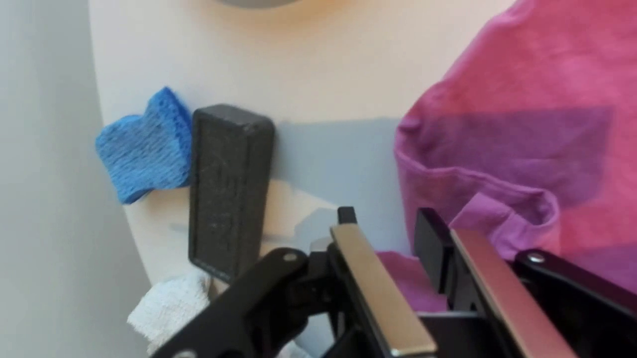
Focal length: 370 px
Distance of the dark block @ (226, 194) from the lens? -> Roughly 251 mm.
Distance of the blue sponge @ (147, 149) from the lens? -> Roughly 293 mm.
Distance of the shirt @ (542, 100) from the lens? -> Roughly 164 mm.
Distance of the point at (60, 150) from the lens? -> Roughly 496 mm.
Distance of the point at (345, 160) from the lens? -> Roughly 231 mm.
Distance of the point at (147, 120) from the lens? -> Roughly 280 mm.
